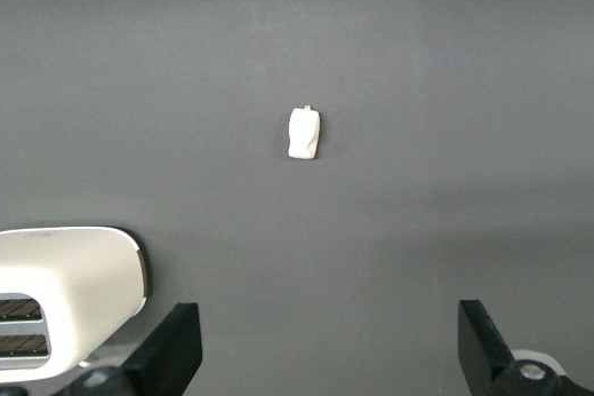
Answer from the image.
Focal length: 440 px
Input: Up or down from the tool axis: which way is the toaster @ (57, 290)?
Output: Down.
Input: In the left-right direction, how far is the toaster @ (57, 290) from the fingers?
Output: Left: 0.298m.
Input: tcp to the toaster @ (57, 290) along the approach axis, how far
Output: About 0.277m.
